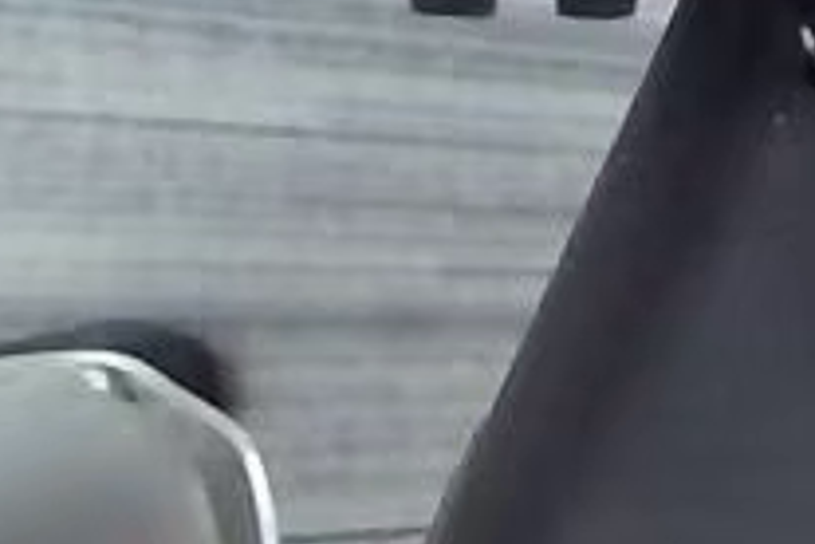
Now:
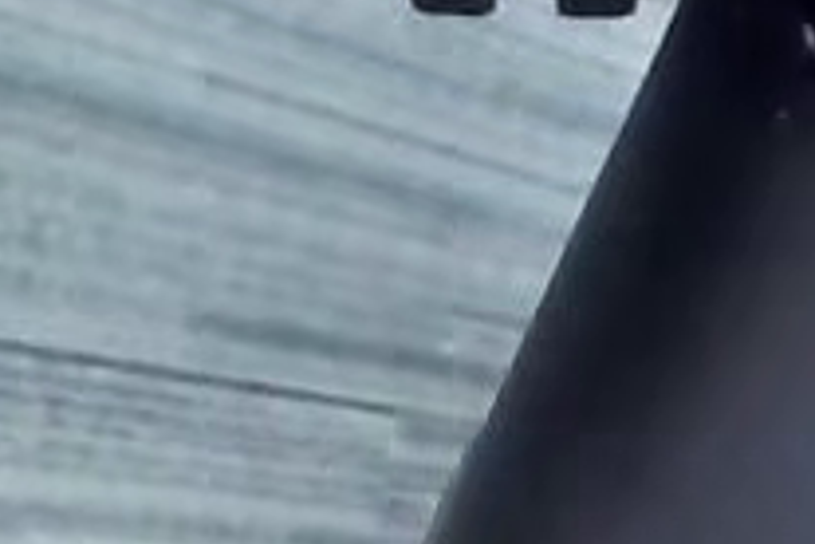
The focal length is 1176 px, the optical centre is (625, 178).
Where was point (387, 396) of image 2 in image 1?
hidden
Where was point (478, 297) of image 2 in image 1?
hidden
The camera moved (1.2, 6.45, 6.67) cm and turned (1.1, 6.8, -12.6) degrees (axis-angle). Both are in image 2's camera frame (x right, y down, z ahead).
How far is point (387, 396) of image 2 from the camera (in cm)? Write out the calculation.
Match in image 1: hidden, so can't triangulate
Estimated depth ≈ 52.9 cm
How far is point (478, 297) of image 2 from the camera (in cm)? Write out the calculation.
Match in image 1: hidden, so can't triangulate
Estimated depth ≈ 55.6 cm
